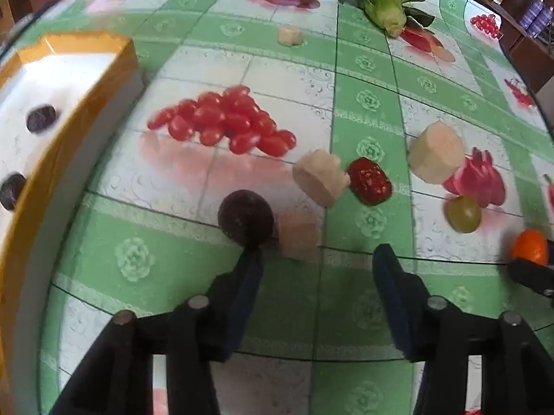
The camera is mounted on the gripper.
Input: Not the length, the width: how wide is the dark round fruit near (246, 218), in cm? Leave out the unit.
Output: 2.8
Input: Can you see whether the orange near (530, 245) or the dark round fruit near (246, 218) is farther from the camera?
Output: orange
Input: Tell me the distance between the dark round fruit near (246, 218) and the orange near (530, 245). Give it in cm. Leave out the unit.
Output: 18.5
